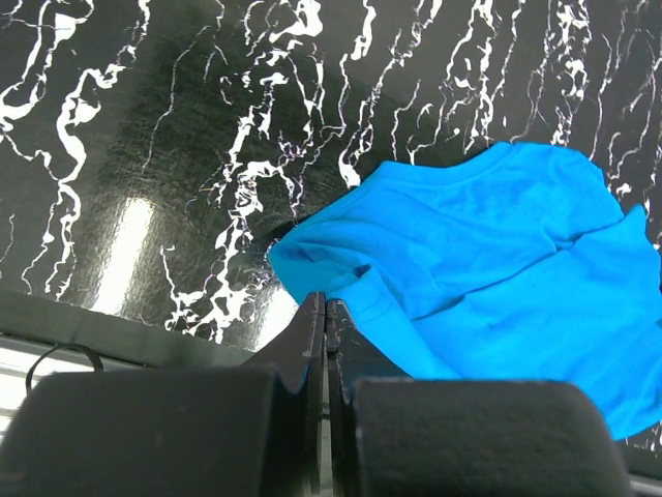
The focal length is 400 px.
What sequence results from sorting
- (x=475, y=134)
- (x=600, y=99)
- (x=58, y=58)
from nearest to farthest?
1. (x=58, y=58)
2. (x=475, y=134)
3. (x=600, y=99)

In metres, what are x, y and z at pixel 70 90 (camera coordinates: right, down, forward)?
(-0.194, -0.120, 0.296)

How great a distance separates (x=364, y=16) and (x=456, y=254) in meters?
0.236

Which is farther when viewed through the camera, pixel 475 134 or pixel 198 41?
pixel 475 134

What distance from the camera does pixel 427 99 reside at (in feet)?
1.262

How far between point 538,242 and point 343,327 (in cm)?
36.4

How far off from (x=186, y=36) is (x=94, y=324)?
238 millimetres

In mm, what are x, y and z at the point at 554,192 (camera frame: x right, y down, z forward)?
(229, -62, 412)

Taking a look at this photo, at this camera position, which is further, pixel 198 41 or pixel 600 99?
pixel 600 99

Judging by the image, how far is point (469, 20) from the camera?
15.51 inches

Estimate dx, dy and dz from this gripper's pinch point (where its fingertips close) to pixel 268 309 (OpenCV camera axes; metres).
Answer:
(-0.054, 0.030, 0.200)

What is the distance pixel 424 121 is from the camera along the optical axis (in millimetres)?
385

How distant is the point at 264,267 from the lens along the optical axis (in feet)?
1.138

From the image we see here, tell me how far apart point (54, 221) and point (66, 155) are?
5.0 cm

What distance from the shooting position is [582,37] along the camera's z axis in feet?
1.437

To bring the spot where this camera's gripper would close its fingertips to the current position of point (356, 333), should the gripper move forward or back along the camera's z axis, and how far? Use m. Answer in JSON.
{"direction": "back", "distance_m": 0.046}

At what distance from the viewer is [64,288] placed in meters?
0.302

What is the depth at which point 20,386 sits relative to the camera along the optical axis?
296 millimetres

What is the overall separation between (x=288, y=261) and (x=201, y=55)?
182mm

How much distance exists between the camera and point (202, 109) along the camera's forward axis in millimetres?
324

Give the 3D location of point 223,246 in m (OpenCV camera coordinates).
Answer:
(-0.090, -0.005, 0.336)

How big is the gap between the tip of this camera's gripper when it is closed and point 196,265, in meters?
0.212

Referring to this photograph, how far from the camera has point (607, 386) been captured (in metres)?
0.435

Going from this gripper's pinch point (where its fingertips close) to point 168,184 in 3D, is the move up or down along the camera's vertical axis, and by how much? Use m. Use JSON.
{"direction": "up", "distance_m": 0.073}

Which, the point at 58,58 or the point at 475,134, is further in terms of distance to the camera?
the point at 475,134

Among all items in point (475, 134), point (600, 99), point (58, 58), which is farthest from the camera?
point (600, 99)

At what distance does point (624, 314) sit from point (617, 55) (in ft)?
0.956
